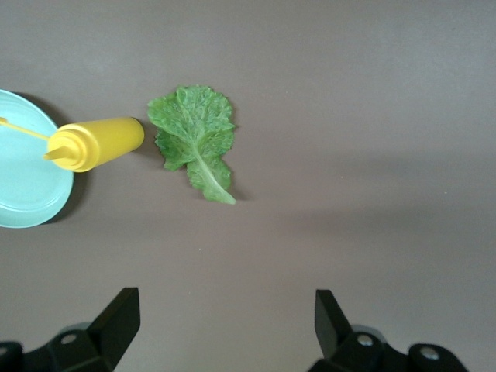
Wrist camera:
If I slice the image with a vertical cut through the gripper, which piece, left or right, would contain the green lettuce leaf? left
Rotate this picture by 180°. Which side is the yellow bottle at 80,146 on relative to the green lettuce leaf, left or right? right
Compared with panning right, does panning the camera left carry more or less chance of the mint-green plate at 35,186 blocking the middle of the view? more
